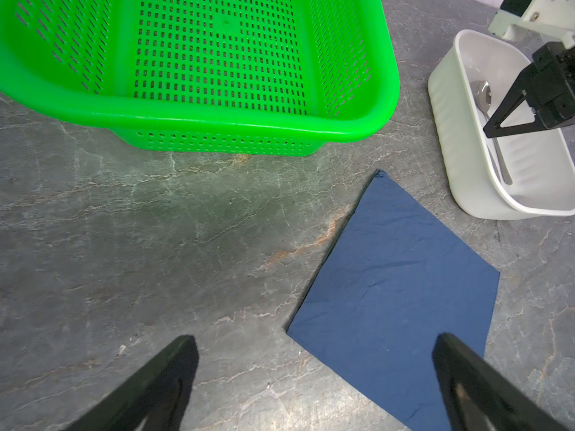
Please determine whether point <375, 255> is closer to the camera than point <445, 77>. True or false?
true

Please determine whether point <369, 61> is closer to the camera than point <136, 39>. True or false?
true

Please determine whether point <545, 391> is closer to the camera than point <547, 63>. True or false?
false

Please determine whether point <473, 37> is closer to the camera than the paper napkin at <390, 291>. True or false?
false

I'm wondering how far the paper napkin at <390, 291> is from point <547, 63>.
243 mm

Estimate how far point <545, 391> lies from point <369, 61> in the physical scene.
398 mm

